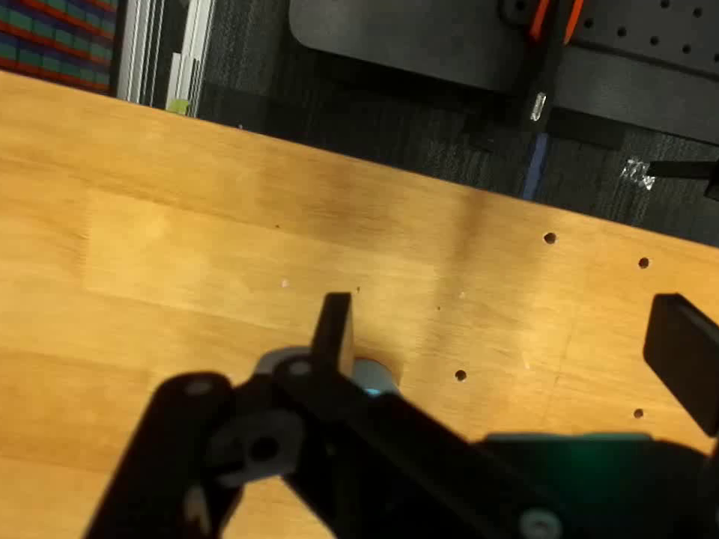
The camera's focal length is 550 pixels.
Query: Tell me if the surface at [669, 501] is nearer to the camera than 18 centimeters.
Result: Yes
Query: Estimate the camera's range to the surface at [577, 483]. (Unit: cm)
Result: 8.1 centimeters
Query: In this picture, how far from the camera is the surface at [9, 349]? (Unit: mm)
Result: 462 millimeters
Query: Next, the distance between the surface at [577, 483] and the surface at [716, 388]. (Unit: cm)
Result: 6.5 centimeters
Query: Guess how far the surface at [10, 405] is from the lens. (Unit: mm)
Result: 471 millimeters
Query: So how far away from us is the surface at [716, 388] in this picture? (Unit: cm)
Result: 12.2 centimeters
